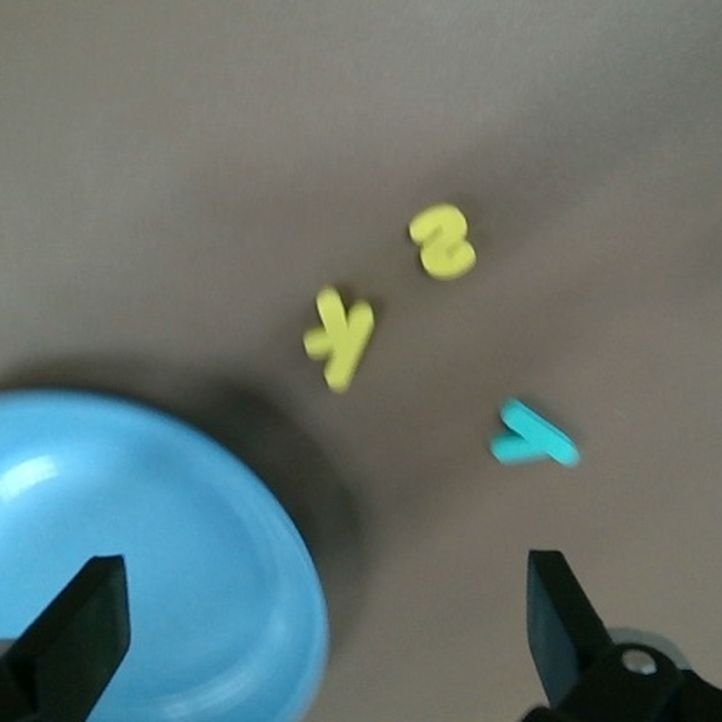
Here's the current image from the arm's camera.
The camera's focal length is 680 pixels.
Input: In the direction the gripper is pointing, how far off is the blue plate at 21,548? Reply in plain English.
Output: The blue plate at 21,548 is 116mm ahead.
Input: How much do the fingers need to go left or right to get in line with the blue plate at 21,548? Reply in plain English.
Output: That's 139mm to the left.
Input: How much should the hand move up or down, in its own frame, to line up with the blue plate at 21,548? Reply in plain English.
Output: It's 49mm down.
